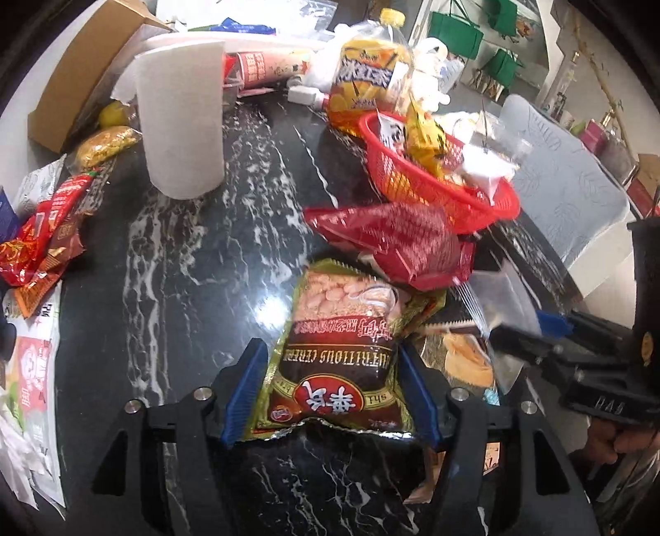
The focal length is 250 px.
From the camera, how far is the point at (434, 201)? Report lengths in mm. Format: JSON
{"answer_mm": 172}
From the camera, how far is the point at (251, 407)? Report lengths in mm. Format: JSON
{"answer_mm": 81}
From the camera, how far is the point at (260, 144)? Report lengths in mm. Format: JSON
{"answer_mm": 252}
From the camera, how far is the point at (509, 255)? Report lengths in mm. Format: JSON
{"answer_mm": 232}
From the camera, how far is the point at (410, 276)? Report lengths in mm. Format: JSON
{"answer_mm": 124}
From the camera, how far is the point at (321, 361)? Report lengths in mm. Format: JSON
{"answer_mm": 93}
